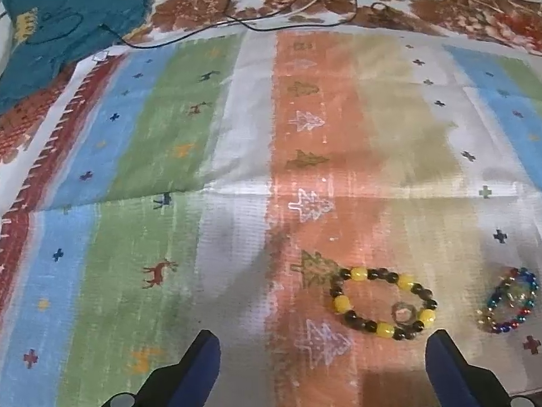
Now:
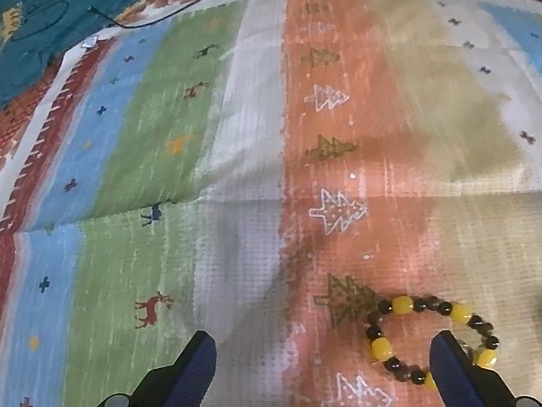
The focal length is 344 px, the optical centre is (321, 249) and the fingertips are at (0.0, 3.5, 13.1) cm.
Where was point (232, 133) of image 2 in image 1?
[229, 144]
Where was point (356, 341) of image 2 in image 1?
[322, 298]
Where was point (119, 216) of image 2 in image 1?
[133, 200]
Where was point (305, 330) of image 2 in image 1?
[283, 288]
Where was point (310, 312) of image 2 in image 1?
[287, 275]
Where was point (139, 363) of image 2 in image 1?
[145, 316]
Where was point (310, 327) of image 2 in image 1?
[286, 286]
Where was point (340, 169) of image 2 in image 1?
[314, 174]
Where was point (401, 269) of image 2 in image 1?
[358, 249]
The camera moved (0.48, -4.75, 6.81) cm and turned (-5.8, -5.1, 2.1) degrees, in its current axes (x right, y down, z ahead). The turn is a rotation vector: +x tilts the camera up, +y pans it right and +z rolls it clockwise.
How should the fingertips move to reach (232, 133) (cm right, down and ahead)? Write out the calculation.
Match in image 1: (229, 144)
Lens distortion: small
With the camera's turn undone = (229, 144) rotated by (5.8, 5.1, -2.1) degrees = (254, 110)
Shift in y = 110 - 133 = -23 px
Pixels from centre = 110 - 249 = -139 px
Depth = (focal length × move down - pixels from centre × move ahead) / shift = (344 × (-4.75) - (-139) × 6.81) / (-23) = (-1634 - (-946.59)) / (-23) = -687.41 / (-23) = 29.9 cm
Right of the camera ≈ -8.4 cm
Down from the camera ≈ -10.7 cm
From the fingertips = (right, down, depth) - fingertips = (-8.4, -10.7, 29.9) - (0.0, 3.5, 13.1) = (-8.4, -14.2, 16.8) cm
If I closed now, would that point be between the fingertips? no
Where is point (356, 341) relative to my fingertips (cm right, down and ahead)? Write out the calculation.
Match in image 1: (322, 298)
Lens distortion: small
With the camera's turn undone = (322, 298) rotated by (5.8, 5.1, -2.1) degrees = (354, 262)
Shift in y = 262 - 341 = -79 px
Pixels from centre = 262 - 249 = 13 px
Depth = (focal length × move down - pixels from centre × move ahead) / shift = (344 × (-4.75) - 13 × 6.81) / (-79) = (-1634 - 88.53) / (-79) = -1722.53 / (-79) = 21.8 cm
Right of the camera ≈ 2.2 cm
Down from the camera ≈ 6.0 cm
From the fingertips = (right, down, depth) - fingertips = (2.2, 6.0, 21.8) - (0.0, 3.5, 13.1) = (2.2, 2.5, 8.7) cm
If I closed now, would that point be between the fingertips? no
